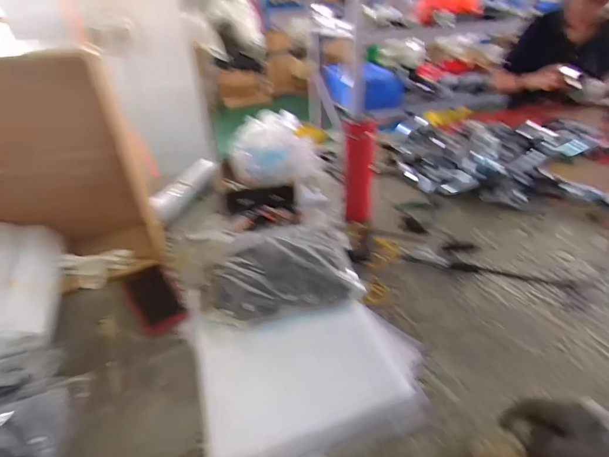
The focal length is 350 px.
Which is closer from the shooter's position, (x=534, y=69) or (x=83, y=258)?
(x=83, y=258)

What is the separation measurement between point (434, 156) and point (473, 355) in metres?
0.66

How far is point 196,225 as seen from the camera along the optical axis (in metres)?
0.83

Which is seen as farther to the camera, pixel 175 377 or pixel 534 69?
pixel 534 69

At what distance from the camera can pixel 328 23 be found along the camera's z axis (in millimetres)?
2340

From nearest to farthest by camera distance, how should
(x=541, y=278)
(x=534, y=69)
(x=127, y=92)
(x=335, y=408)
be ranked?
(x=335, y=408), (x=541, y=278), (x=127, y=92), (x=534, y=69)

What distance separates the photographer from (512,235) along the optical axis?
2.394 ft

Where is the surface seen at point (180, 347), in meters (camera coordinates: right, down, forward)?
(-0.194, 0.185, 0.550)

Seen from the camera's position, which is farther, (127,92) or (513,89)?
(513,89)

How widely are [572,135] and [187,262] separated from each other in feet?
4.08

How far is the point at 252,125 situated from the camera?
0.90 meters

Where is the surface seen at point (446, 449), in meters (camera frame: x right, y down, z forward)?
(0.162, 0.252, 0.404)

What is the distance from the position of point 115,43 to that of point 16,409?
1.33m

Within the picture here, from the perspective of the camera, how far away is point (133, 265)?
70.2cm

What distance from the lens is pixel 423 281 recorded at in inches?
24.69

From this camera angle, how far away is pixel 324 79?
2.54 meters

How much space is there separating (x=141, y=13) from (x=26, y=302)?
4.024 feet

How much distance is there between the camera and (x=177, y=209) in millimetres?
878

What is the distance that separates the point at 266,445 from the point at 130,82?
1451mm

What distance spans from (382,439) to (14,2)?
1694 mm

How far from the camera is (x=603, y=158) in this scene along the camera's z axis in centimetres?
109.0

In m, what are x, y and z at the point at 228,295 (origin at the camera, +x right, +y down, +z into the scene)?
(-0.125, 0.110, 0.574)

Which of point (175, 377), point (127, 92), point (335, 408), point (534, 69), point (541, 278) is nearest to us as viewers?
point (335, 408)
